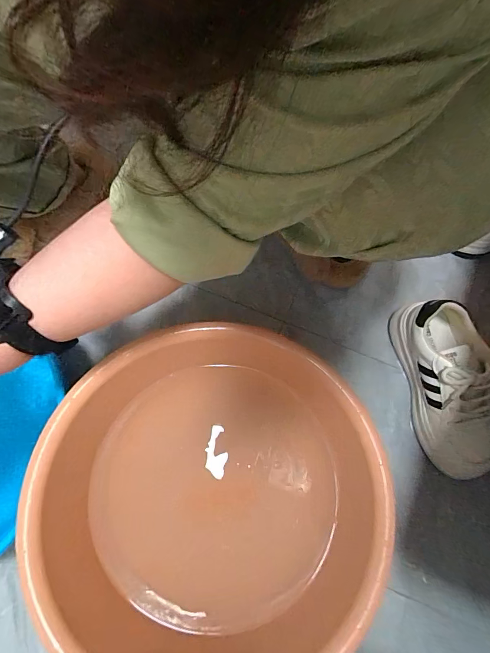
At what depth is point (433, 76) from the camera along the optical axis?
0.488ft

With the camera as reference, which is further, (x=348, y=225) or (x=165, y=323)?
(x=165, y=323)

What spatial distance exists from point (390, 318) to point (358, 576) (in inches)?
14.57

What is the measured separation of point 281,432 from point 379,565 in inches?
8.62

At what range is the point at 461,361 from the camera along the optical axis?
17.97 inches

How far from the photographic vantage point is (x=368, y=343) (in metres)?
0.579

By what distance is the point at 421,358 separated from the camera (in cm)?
48.0

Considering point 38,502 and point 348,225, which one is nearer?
point 348,225

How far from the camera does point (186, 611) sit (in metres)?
0.463

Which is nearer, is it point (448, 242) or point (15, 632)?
point (448, 242)

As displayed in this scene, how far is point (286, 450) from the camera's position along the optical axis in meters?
0.515

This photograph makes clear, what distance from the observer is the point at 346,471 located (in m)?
0.407

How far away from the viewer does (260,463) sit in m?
0.539

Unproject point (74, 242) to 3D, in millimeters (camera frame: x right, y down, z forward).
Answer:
(-120, -59, 251)

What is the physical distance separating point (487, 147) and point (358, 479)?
337 mm

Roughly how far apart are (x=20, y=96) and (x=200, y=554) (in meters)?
0.605

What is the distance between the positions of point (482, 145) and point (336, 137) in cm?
8.5

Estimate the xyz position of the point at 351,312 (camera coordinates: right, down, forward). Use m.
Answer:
(0.192, -0.023, 0.610)

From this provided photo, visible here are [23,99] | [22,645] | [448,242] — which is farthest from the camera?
[22,645]

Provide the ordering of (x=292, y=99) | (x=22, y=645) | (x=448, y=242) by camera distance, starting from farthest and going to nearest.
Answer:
(x=22, y=645)
(x=448, y=242)
(x=292, y=99)

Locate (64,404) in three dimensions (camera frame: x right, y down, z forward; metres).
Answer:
(-0.201, 0.088, 0.387)

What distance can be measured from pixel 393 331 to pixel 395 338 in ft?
0.042

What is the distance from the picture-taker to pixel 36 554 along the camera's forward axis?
1.135ft
